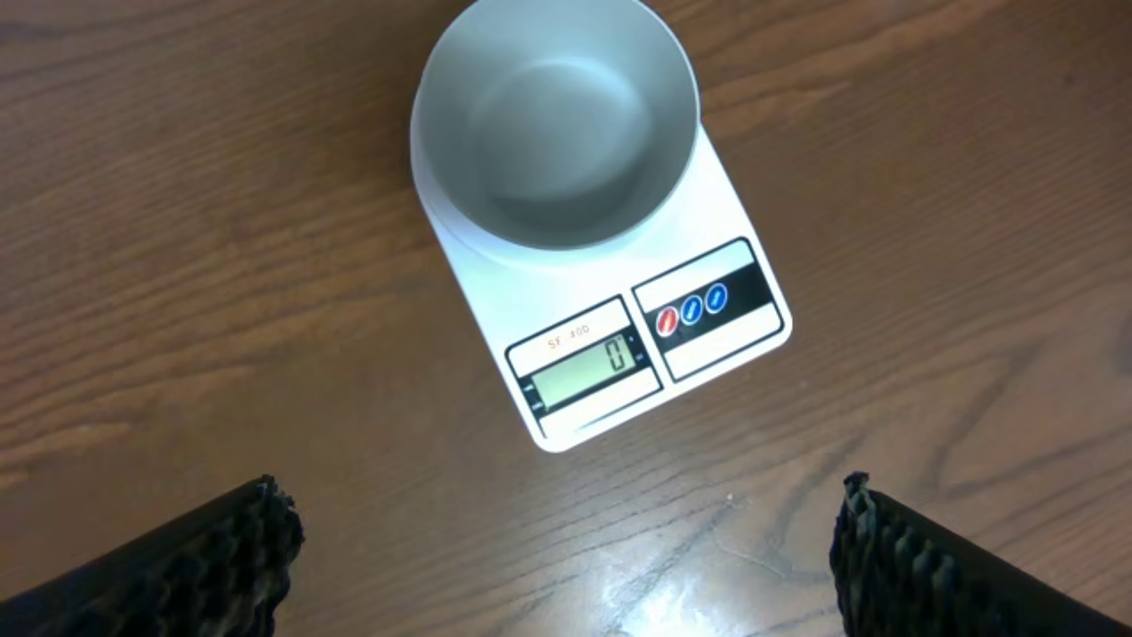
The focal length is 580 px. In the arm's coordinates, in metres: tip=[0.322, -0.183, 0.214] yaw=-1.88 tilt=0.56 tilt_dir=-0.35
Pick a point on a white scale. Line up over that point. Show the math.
White scale: pixel (619, 319)
Going straight down, the gripper lands at: (557, 425)
Gap right in the image ≈ 0.032 m
Gap up in the image ≈ 0.055 m
Image right, in the arm's axes = (cos(yaw), sin(yaw)) = (cos(-1.88), sin(-1.88)) = (-0.304, -0.953)
Image up, in the arm's axes = (-sin(yaw), cos(yaw)) = (0.953, -0.304)
Move = gap right * image right + gap up * image up = 0.032 * (-0.304, -0.953) + 0.055 * (0.953, -0.304) = (0.043, -0.047) m
New position = tip + move = (0.322, -0.183) + (0.043, -0.047) = (0.365, -0.230) m
Distance to move = sqrt(0.043^2 + (-0.047)^2) = 0.064 m
Lined up already (within 0.02 m)? 0.064 >= 0.02, so no
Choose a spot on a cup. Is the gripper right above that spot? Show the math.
Cup: pixel (559, 94)
Going straight down, the gripper lands at: (557, 425)
Gap right in the image ≈ -0.001 m
Gap up in the image ≈ 0.164 m
Image right, in the arm's axes = (cos(yaw), sin(yaw)) = (cos(-1.88), sin(-1.88)) = (-0.304, -0.953)
Image up, in the arm's axes = (-sin(yaw), cos(yaw)) = (0.953, -0.304)
Move = gap right * image right + gap up * image up = -0.001 * (-0.304, -0.953) + 0.164 * (0.953, -0.304) = (0.157, -0.049) m
New position = tip + move = (0.322, -0.183) + (0.157, -0.049) = (0.479, -0.232) m
Distance to move = sqrt(0.157^2 + (-0.049)^2) = 0.164 m
Lined up (within 0.02 m)? 0.164 >= 0.02, so no
